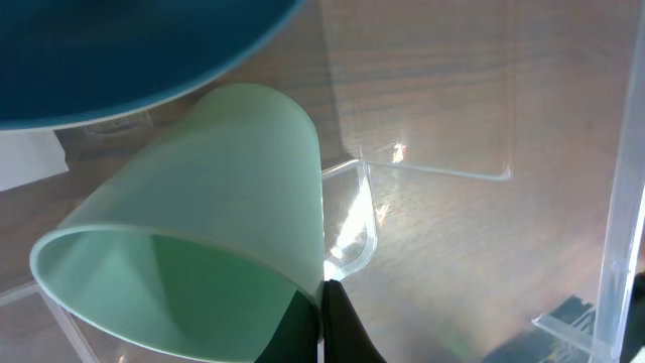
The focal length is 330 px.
Distance from camera to point [368, 290] minus distance to point [244, 273]: what is it?
11.3 cm
For this image, determine the depth of point [395, 15].
20.3 cm
From the camera's point of view, how much farther is point [403, 116] than point [70, 175]?
8.3 cm
Roughly how far is point [368, 290] from point [70, 175] in the actual scene?
19.9 cm
What distance separates point [498, 83] from the camera?
26.4 cm
Tell me the distance from the viewpoint to point [126, 345].
17.0 cm
Distance from point [498, 83] to point [126, 345]?
31.1 cm
